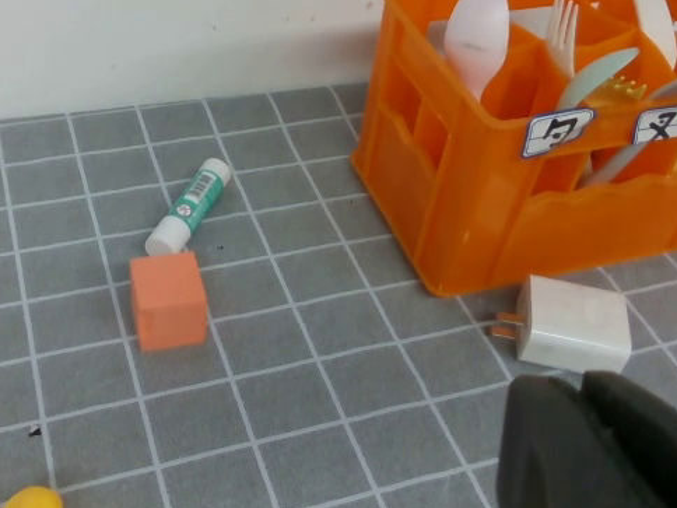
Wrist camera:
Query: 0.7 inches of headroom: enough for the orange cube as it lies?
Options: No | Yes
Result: No
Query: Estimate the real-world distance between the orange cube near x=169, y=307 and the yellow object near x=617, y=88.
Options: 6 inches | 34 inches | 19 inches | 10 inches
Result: 10 inches
